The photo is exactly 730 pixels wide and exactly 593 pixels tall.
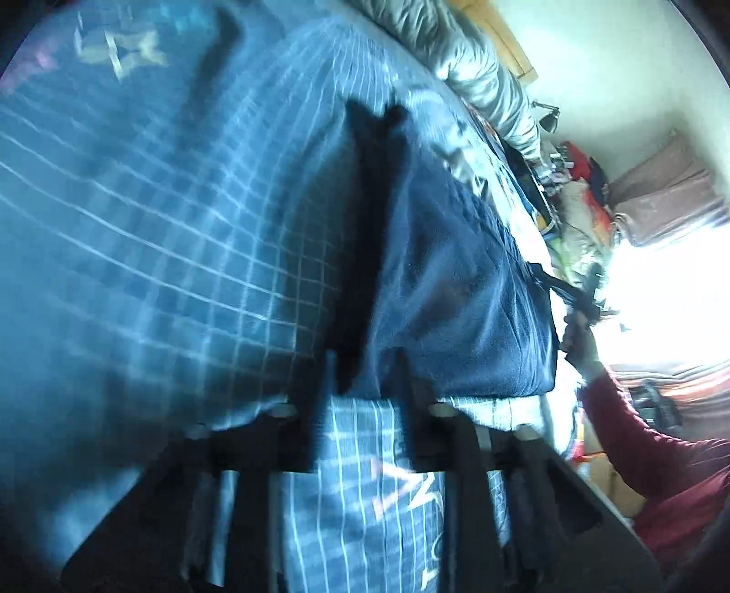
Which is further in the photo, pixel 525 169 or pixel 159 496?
pixel 525 169

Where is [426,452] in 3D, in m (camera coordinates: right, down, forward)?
(0.020, 0.043, 0.071)

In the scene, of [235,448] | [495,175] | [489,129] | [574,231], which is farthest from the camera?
[574,231]

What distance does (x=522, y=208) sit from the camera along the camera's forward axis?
79.5 centimetres

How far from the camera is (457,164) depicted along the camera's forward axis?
350 mm

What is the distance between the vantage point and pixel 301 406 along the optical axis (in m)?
0.08

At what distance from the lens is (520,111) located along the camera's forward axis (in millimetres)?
952

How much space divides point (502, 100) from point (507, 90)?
63 millimetres

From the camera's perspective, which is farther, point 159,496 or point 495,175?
point 495,175

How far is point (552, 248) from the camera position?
5.299 ft

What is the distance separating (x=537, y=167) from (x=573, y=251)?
0.61m

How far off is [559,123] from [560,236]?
90.3 centimetres

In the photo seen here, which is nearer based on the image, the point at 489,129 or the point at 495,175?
the point at 495,175

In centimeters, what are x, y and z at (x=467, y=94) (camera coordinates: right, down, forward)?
(47.5, -89.3, 91.0)

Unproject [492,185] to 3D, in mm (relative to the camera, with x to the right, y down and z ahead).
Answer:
(306, -264, 552)

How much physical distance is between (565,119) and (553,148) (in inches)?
11.95

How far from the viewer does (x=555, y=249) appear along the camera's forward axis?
62.91 inches

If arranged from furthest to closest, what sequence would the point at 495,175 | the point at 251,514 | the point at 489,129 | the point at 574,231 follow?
the point at 574,231 > the point at 489,129 > the point at 495,175 > the point at 251,514

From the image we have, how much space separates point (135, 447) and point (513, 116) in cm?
154.2

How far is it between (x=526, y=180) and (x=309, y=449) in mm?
1563

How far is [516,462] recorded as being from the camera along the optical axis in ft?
0.20

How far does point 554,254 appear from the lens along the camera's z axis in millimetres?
1606

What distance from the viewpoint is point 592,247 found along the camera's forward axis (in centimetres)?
139.4
